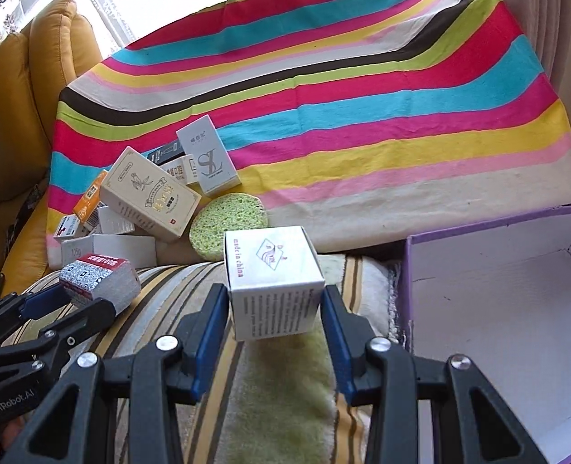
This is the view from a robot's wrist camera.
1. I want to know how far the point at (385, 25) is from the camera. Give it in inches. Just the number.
17.3
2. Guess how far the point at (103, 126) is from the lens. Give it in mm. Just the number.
468
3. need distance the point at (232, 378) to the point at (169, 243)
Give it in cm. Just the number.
19.6
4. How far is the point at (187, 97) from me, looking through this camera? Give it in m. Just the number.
0.505
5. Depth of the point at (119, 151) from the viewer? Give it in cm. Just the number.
45.8
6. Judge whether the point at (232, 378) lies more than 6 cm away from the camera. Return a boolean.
True
